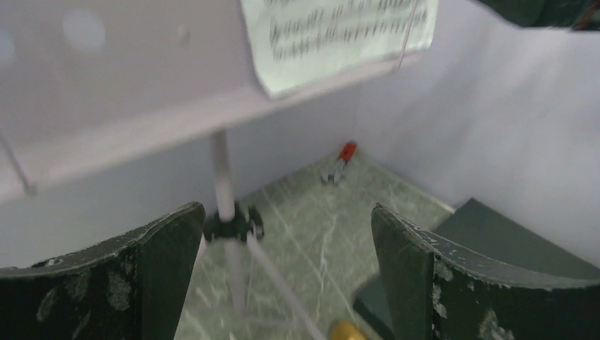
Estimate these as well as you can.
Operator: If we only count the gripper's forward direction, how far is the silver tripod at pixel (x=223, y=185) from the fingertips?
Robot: About 121mm.
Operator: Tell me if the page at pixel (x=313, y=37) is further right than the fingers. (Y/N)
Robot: Y.
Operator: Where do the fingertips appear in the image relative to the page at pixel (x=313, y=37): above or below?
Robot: Below.
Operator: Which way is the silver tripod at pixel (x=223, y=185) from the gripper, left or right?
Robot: Left.
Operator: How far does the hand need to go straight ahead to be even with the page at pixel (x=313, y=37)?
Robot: About 163mm.
